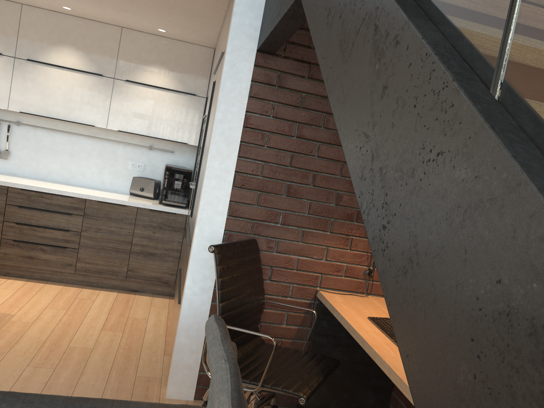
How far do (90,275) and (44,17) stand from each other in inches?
92.8

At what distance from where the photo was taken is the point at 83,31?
428 cm

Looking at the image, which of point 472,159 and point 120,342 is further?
point 120,342

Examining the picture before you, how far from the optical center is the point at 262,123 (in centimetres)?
260

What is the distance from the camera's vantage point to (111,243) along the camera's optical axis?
429 centimetres

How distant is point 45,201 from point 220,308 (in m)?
2.67

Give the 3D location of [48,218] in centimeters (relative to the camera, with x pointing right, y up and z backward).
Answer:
(-198, -12, -416)

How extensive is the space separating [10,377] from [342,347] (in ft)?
6.17

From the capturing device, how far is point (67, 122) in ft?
15.2

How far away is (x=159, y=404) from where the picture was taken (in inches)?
55.4

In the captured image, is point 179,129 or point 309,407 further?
point 179,129

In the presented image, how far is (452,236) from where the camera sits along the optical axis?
50 cm

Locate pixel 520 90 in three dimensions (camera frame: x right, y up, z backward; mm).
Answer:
(265, 121, -502)

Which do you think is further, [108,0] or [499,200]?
[108,0]

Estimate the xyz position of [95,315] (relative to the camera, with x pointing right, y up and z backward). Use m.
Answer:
(-1.38, -0.87, -3.70)

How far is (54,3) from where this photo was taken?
13.0 feet

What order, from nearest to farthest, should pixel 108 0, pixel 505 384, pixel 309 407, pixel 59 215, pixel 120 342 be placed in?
pixel 505 384 → pixel 309 407 → pixel 120 342 → pixel 108 0 → pixel 59 215

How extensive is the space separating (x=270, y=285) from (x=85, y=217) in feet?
7.46

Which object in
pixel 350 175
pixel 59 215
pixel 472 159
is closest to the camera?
pixel 472 159

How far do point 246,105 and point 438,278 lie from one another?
217cm

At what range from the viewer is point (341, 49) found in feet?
3.31

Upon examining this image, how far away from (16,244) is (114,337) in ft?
4.89

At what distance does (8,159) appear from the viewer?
4589 mm
